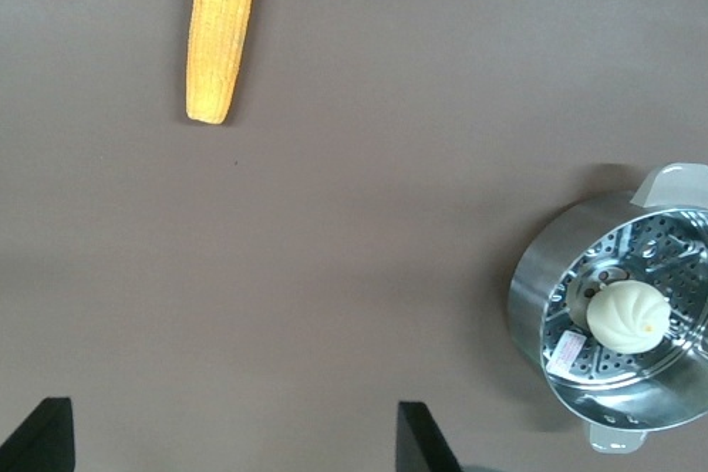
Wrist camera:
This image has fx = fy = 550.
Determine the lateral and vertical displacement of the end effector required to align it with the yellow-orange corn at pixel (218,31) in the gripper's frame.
37 millimeters left, 180 millimeters up
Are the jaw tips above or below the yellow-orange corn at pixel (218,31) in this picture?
below
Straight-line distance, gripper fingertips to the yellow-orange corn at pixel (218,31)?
385 millimeters
